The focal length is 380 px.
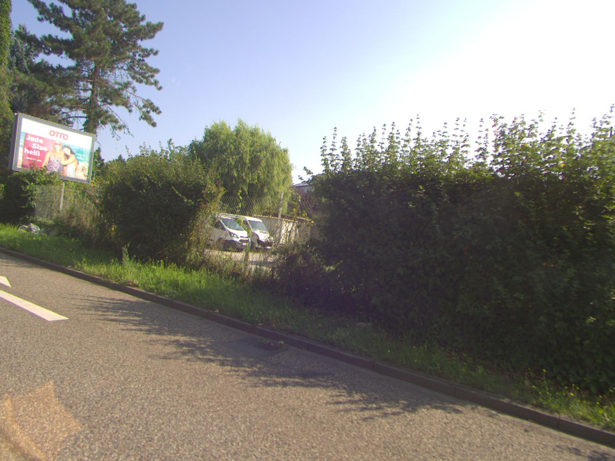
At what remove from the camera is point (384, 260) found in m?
6.03

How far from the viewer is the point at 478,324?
530 cm

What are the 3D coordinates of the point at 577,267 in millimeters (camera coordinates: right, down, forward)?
(3357, 436, 4563)

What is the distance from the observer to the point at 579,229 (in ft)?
15.5

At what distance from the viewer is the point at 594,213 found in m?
4.65

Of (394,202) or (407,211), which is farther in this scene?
(394,202)

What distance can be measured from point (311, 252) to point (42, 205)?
50.5ft

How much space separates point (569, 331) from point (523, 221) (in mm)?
1407

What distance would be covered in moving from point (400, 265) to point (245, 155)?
28.4m

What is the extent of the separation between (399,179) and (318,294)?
8.46ft

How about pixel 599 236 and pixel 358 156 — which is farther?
pixel 358 156

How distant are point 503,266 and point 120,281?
7250 millimetres

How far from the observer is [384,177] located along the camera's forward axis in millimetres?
6293

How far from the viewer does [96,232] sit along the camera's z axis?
42.8 ft

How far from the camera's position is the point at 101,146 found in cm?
2782

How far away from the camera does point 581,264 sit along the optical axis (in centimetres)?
457

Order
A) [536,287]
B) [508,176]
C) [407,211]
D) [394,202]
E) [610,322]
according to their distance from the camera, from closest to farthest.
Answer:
[610,322] → [536,287] → [508,176] → [407,211] → [394,202]

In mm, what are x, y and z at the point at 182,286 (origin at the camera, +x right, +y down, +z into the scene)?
(-2469, 1070, 7561)

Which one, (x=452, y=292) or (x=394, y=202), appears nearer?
(x=452, y=292)

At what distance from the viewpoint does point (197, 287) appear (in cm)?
730

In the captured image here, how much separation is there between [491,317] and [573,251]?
1.32 metres

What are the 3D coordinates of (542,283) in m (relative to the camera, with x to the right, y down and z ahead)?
(2.97, 0.64, 4.65)

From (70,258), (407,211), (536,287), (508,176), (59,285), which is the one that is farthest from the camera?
(70,258)
